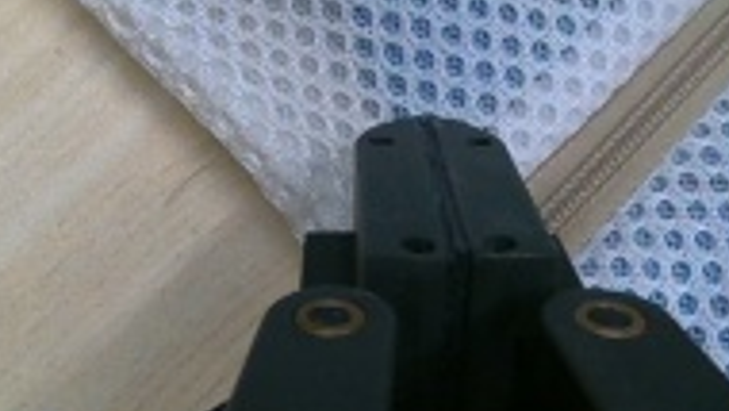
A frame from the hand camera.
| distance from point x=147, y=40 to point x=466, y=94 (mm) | 44 |
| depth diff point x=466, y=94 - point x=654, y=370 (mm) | 41 |
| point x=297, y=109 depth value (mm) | 109 |
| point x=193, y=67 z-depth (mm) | 113 |
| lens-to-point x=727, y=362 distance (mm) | 100 |
